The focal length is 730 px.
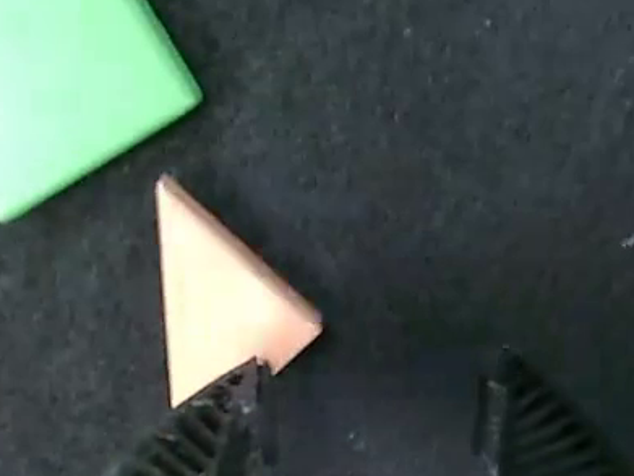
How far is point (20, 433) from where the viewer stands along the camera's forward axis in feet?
0.43

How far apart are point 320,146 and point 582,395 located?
0.07 metres

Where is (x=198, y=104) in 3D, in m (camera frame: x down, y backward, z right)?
(-0.021, -0.116, -0.018)

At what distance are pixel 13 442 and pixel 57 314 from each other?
0.088 ft

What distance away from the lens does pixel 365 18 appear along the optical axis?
11.3 centimetres

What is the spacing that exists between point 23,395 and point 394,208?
0.238ft

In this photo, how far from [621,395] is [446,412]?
0.03 metres

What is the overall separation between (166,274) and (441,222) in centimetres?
4.6

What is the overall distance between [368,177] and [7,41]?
0.06 metres

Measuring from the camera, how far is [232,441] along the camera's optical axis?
0.11m

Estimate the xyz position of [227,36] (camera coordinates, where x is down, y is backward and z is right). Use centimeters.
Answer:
(-3.0, -11.3, -1.3)

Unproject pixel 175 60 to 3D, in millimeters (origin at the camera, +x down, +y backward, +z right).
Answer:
(-25, -106, -20)

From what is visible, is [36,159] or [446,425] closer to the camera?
[36,159]

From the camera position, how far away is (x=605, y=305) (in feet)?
0.42

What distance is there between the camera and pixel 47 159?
0.11 m

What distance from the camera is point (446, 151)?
0.12 metres

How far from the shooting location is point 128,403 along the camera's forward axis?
130mm

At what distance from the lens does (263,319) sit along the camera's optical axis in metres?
0.12

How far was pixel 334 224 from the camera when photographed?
122mm
